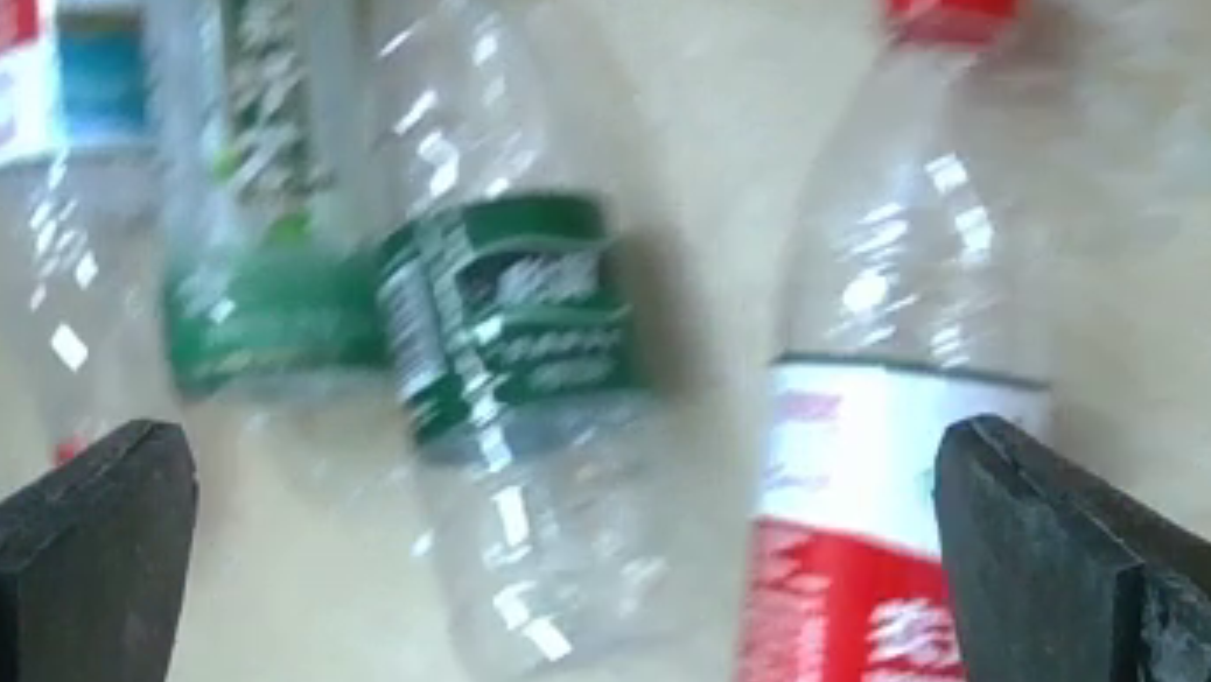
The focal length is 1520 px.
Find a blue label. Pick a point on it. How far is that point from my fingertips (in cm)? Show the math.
Where the fingertips would meet: pixel (562, 443), depth ≈ 15.0 cm
Blue label: pixel (99, 50), depth ≈ 45.3 cm
Ahead = object depth − fingertip depth = 45.3 − 15.0 = 30.3 cm
Right of the fingertips ≈ -14.2 cm
Down from the fingertips ≈ -8.5 cm
Distance = √(ahead² + right² + down²) = √(30.3² + (-14.2)² + (-8.5)²) = 34.5 cm
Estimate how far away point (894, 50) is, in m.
0.37
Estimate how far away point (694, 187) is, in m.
0.42
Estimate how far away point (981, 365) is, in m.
0.33
